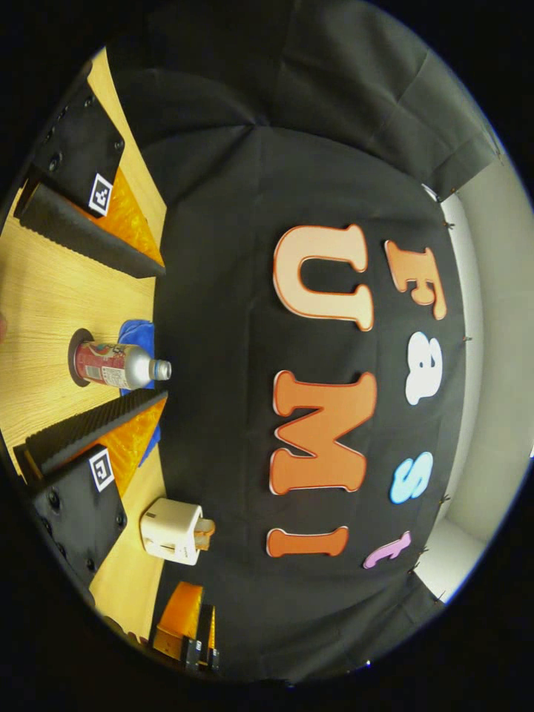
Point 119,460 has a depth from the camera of 7.8 cm.
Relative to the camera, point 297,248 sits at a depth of 51.4 cm.
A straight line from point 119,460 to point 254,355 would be 47.0 cm long.
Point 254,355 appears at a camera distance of 54.4 cm.
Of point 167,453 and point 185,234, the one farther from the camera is point 167,453.
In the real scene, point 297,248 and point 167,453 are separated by 67.8 cm, point to point.
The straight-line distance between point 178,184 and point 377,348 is 77.6 cm.
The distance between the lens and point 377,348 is 54.5 cm.
